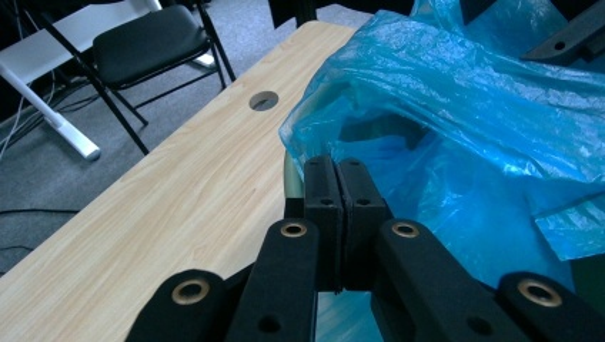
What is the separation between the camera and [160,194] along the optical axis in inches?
16.55

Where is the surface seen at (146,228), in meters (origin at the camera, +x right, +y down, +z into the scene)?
(-0.197, 0.072, 0.389)

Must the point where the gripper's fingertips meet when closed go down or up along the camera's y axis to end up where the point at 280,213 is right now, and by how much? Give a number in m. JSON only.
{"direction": "down", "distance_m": 0.043}

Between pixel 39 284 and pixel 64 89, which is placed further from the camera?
pixel 64 89

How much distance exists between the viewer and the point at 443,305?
5.1 cm

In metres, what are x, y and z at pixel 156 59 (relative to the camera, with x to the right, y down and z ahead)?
(-0.467, -0.359, 0.983)

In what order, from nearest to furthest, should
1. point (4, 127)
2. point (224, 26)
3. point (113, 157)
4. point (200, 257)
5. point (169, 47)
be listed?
1. point (200, 257)
2. point (169, 47)
3. point (113, 157)
4. point (4, 127)
5. point (224, 26)

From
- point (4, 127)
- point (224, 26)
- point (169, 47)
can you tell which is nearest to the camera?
point (169, 47)

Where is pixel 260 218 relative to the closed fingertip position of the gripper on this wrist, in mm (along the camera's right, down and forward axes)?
(-60, 50, 261)

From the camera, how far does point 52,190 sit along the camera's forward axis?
1.312 m

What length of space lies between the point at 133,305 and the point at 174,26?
103.4cm

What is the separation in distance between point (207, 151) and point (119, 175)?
1056 mm

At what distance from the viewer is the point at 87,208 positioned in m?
0.424

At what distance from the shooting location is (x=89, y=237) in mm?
395

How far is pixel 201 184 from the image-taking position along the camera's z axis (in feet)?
1.377

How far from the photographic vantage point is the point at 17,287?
1.202 ft

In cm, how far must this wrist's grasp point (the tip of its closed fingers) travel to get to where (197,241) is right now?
29.8

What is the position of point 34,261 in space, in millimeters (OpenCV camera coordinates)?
(-335, 113, 385)

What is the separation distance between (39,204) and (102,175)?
0.265 meters

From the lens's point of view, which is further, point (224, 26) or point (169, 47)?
point (224, 26)

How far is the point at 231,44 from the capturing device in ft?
5.896

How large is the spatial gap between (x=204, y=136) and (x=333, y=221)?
43.3 centimetres

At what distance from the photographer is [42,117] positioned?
1.584 m

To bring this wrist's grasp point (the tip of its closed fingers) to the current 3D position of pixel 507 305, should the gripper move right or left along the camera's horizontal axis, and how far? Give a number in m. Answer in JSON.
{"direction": "right", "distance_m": 0.027}

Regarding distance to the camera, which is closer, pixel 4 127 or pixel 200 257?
pixel 200 257

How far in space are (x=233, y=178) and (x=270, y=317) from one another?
1.246ft

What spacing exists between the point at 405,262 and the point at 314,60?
0.540 metres
